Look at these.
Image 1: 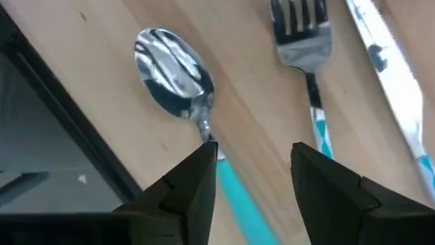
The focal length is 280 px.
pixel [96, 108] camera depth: 19.6 cm
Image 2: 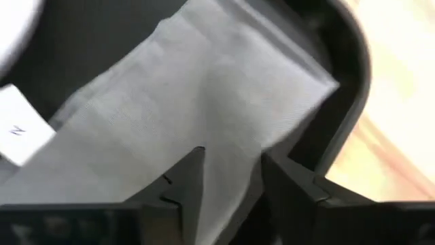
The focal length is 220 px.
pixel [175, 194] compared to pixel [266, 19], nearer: pixel [175, 194]
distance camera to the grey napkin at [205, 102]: 15.9 cm
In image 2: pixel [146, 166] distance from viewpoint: 14.4 cm
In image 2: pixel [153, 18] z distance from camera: 15.6 cm
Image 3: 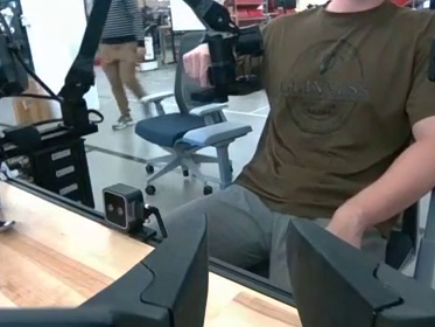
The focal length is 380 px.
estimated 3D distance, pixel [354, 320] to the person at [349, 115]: 63.1 cm
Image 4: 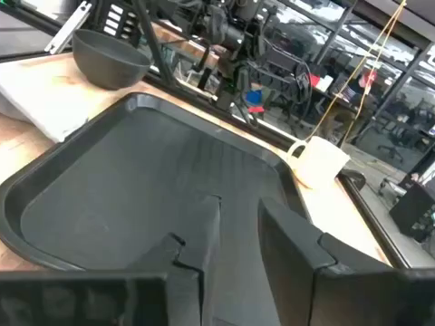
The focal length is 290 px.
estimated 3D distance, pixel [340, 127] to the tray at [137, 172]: 403.2 cm
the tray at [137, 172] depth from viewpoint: 38.2 cm
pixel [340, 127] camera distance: 397.6 cm
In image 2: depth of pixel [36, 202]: 12.7 cm
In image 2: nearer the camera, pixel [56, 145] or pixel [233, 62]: pixel [56, 145]
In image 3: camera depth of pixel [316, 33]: 68.2 cm
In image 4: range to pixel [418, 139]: 389.6 cm
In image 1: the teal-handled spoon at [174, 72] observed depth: 15.9 cm
